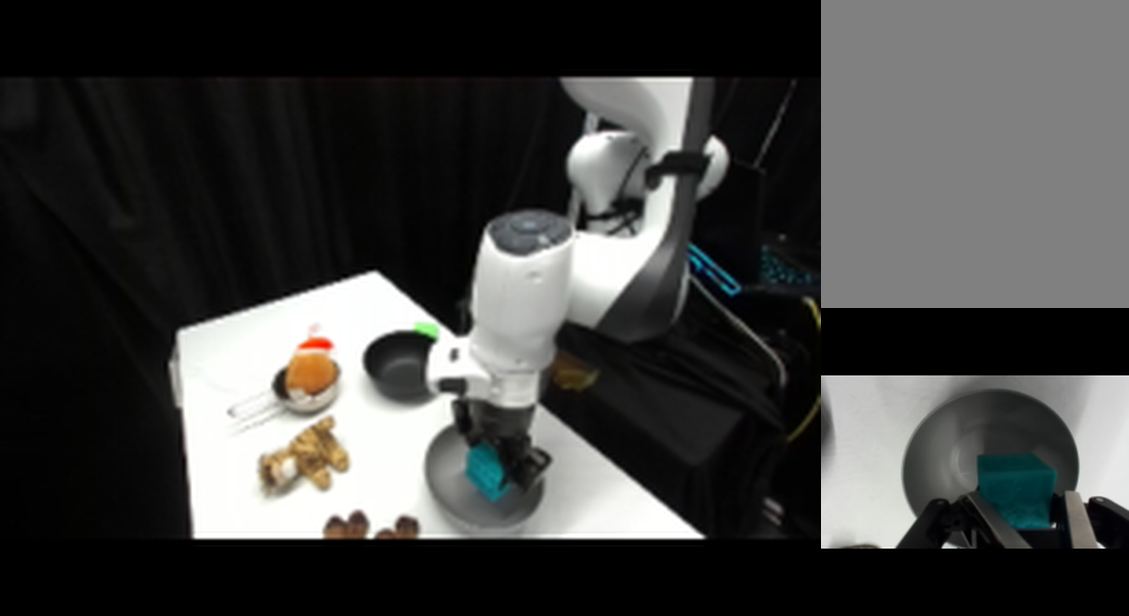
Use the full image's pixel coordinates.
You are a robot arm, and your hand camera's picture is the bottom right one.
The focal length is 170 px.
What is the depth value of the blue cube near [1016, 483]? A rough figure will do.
0.11 m.
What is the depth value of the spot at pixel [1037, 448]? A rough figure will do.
0.20 m.
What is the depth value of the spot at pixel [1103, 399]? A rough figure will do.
0.20 m.
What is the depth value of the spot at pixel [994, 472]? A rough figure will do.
0.11 m.
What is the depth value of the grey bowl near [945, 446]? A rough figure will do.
0.21 m.
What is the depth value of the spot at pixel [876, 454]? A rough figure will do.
0.22 m.
